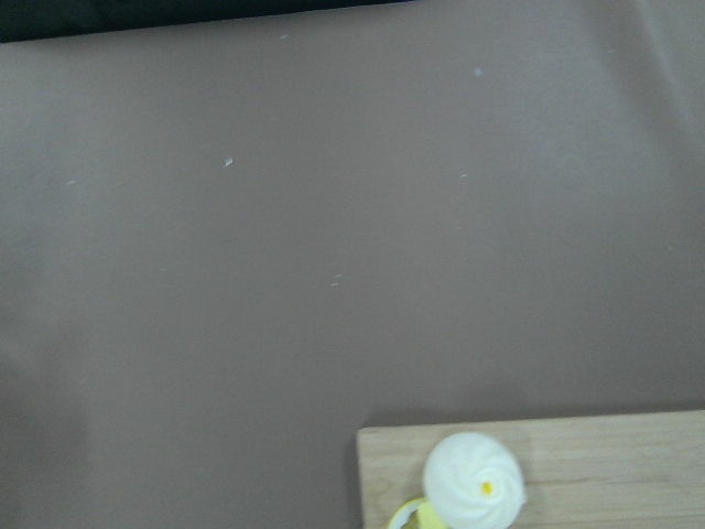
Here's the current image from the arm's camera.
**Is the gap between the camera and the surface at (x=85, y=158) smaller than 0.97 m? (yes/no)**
Yes

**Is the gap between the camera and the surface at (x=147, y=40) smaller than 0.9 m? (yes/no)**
Yes

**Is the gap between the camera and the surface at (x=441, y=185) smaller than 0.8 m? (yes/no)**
Yes

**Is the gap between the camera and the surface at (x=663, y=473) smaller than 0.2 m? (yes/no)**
No

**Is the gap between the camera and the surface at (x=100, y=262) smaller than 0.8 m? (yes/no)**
Yes

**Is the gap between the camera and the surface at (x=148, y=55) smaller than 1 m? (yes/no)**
Yes

